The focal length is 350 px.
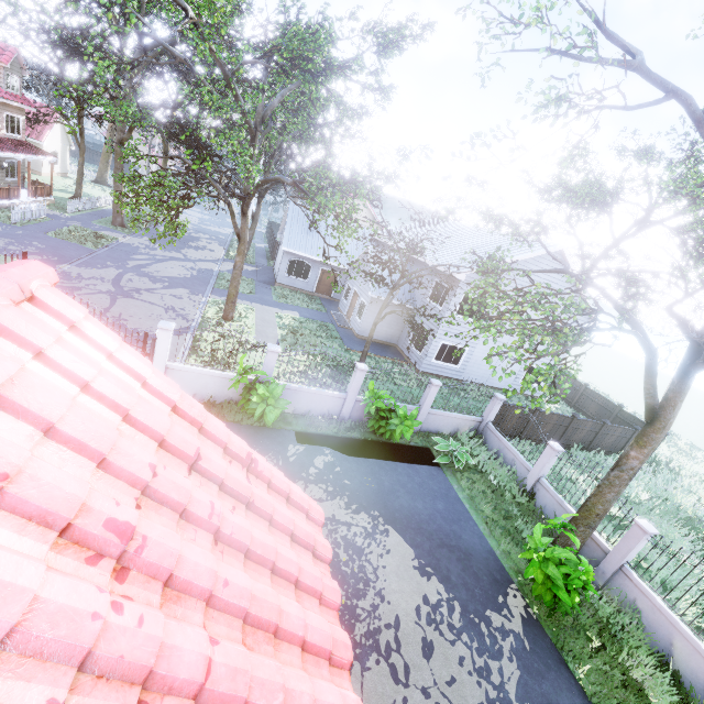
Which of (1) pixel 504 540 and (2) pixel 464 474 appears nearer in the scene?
(1) pixel 504 540

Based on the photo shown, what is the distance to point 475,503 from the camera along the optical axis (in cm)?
1222

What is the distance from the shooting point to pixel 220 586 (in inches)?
106

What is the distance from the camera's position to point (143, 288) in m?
19.3

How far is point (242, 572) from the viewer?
3.01 metres

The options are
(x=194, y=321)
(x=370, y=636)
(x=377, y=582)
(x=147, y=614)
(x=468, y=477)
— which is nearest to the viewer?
(x=147, y=614)

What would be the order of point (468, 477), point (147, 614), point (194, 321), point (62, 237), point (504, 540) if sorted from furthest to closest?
point (62, 237)
point (194, 321)
point (468, 477)
point (504, 540)
point (147, 614)

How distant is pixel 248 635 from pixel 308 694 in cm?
67

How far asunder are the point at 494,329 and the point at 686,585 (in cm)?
1134

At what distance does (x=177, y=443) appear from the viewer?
3.30m

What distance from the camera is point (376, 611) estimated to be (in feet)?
24.9

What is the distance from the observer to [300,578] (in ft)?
12.2

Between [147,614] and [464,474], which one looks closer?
[147,614]

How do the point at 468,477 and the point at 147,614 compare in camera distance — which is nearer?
the point at 147,614

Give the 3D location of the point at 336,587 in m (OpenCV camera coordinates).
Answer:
(-0.19, 2.77, 4.14)

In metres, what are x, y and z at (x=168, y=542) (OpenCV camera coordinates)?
(-1.30, 1.36, 2.51)

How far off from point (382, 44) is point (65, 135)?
138 ft

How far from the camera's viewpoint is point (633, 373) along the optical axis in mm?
55562

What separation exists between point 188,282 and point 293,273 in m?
8.45

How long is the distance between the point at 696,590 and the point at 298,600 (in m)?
15.0

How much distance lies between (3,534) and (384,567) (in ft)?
27.9

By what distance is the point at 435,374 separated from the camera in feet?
70.4

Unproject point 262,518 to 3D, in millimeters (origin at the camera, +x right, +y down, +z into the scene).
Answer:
(-978, 1819, 3842)
